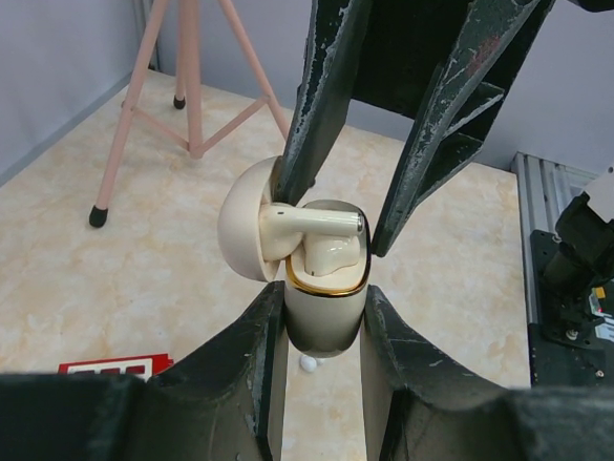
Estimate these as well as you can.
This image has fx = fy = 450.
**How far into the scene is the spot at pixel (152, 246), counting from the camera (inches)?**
About 22.5 inches.

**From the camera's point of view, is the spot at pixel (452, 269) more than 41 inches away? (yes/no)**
no

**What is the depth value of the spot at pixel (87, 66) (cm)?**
It's 75.7 centimeters away.

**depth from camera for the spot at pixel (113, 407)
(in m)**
It's 0.033 meters away.

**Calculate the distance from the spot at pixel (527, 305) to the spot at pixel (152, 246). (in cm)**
About 49.0 centimeters.

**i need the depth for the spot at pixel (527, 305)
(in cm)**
Depth: 58.5 centimeters.

